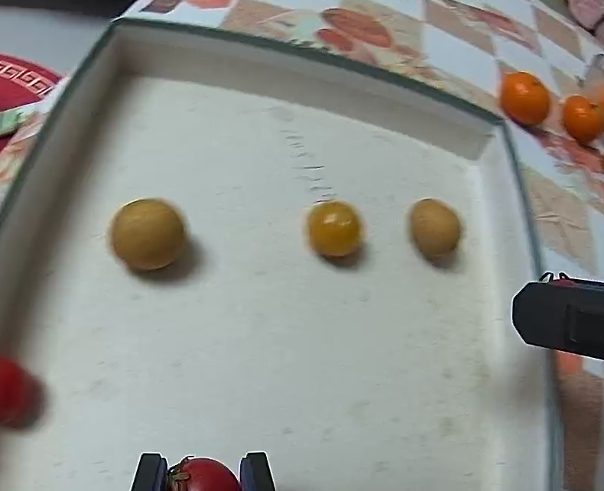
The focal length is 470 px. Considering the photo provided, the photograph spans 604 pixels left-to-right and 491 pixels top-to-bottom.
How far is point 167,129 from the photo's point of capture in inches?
8.37

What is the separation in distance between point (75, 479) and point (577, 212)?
1.036ft

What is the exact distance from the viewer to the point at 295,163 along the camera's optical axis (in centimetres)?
21.9

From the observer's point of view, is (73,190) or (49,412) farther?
(73,190)

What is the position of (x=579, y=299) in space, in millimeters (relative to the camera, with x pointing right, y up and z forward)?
(80, -10, 118)

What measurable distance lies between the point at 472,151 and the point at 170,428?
0.714ft

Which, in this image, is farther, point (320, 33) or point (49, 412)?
point (320, 33)

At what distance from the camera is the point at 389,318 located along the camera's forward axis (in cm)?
18.7

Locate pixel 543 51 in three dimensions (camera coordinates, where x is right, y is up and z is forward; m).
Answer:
(0.250, 0.205, 0.405)

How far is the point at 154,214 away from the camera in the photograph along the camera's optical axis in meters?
0.156

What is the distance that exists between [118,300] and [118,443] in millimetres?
52

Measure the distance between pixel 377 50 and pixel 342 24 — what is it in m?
0.032

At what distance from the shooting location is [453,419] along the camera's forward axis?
172mm

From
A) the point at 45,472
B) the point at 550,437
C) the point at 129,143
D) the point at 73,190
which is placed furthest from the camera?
the point at 129,143

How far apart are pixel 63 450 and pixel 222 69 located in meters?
0.193

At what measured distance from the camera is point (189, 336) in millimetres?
160

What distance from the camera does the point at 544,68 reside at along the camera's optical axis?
382mm

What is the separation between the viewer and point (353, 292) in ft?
0.618

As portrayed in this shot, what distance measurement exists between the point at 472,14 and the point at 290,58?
27.4 cm

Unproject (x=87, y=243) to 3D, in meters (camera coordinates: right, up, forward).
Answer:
(-0.082, 0.003, 0.170)

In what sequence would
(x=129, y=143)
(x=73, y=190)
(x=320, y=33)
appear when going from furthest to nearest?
(x=320, y=33) → (x=129, y=143) → (x=73, y=190)

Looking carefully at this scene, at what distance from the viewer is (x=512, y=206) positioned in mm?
220

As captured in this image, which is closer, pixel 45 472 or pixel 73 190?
pixel 45 472
